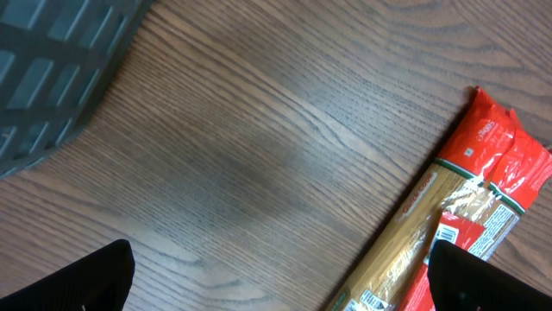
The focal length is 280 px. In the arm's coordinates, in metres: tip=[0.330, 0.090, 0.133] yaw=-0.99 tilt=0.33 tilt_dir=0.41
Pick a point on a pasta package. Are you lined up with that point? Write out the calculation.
Pasta package: at (486, 176)
Spot straight below the gripper: (266, 173)
Gap right in the picture: about 0.166 m
Gap up in the picture: about 0.005 m
Picture right, in the arm's axes = (cos(yaw), sin(yaw)) = (cos(-0.99), sin(-0.99)) = (0.549, -0.836)
Picture up, in the arm's axes = (-sin(yaw), cos(yaw)) = (0.836, 0.549)
Move = gap right * picture right + gap up * picture up = 0.166 * (0.549, -0.836) + 0.005 * (0.836, 0.549) = (0.095, -0.136) m
Target = tip + move = (0.330, 0.090) + (0.095, -0.136) = (0.425, -0.046) m
Distance to move = sqrt(0.095^2 + (-0.136)^2) = 0.166 m
Lined up (within 0.02 m)? 0.166 >= 0.02, so no
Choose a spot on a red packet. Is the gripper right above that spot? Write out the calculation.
Red packet: at (459, 230)
Spot straight below the gripper: (266, 173)
Gap right in the picture: about 0.144 m
Gap up in the picture: about -0.034 m
Picture right, in the arm's axes = (cos(yaw), sin(yaw)) = (cos(-0.99), sin(-0.99)) = (0.549, -0.836)
Picture up, in the arm's axes = (-sin(yaw), cos(yaw)) = (0.836, 0.549)
Move = gap right * picture right + gap up * picture up = 0.144 * (0.549, -0.836) + (-0.034) * (0.836, 0.549) = (0.051, -0.139) m
Target = tip + move = (0.330, 0.090) + (0.051, -0.139) = (0.381, -0.049) m
Distance to move = sqrt(0.051^2 + (-0.139)^2) = 0.148 m
Lined up (within 0.02 m)? 0.148 >= 0.02, so no
